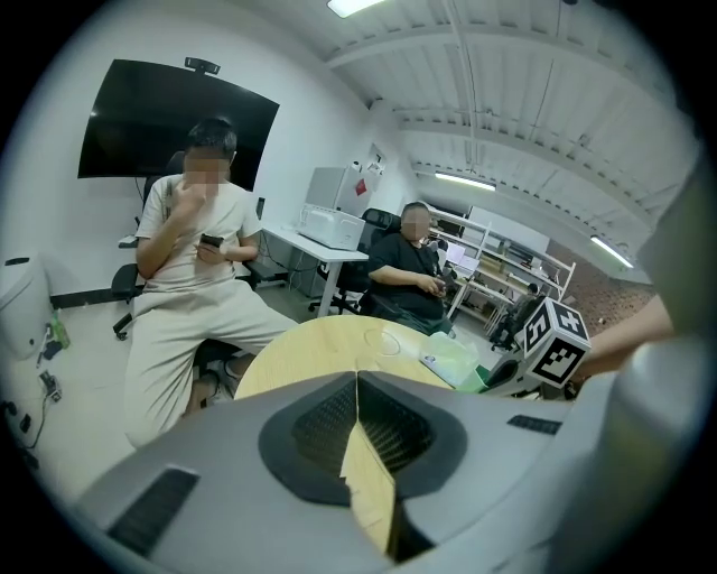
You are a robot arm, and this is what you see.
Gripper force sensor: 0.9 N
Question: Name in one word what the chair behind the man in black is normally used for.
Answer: Sitting

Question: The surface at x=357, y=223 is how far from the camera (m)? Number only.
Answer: 1.36

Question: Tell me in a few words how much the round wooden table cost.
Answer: Can't tell from the photo

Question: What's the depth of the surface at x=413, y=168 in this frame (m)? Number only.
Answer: 4.83

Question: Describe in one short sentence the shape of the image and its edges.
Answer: The image has strong fisheye distortion with dark, rounded corners.

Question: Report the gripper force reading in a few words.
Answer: 0.9 N

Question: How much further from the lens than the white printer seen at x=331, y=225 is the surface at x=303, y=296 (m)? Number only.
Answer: 1.32

